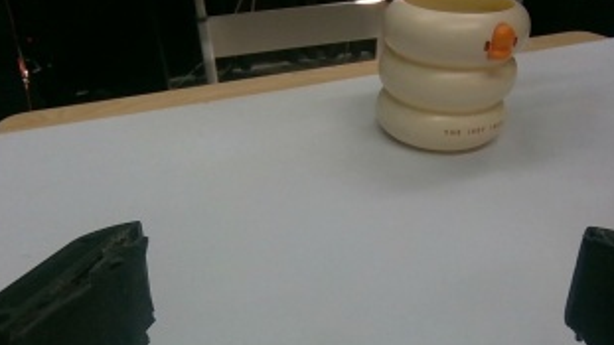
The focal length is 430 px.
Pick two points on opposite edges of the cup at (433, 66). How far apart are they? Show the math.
Real span ≈ 9.7 cm
Endpoints: (379, 60), (514, 77)
Span in the image = sqrt((514 - 379)^2 + (77 - 60)^2) = 136 px
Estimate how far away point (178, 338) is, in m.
0.20
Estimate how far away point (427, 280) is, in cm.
22.8
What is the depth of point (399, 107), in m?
0.33
